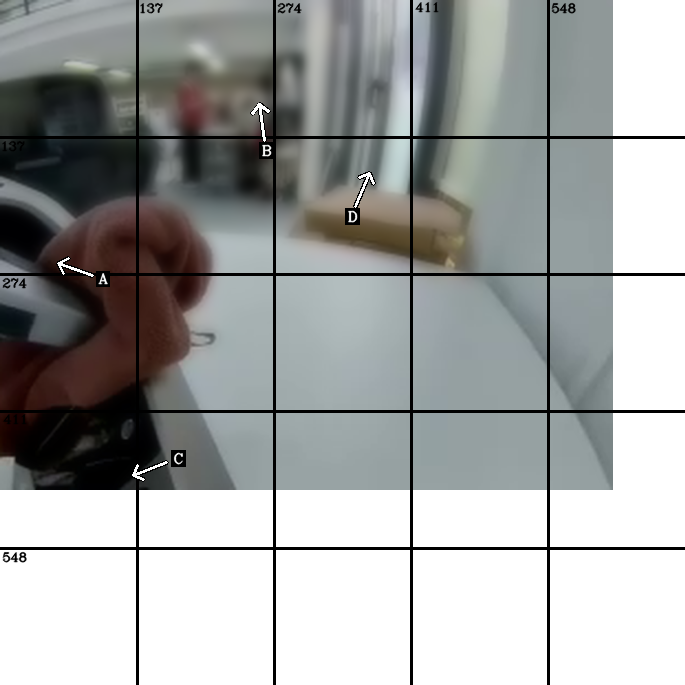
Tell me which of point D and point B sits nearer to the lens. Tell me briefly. Point D.
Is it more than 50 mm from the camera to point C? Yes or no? yes
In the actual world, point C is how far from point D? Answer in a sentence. My estimate is 2506 mm.
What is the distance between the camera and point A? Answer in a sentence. The depth is 116 mm.
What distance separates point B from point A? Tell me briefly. About 4250 mm apart.
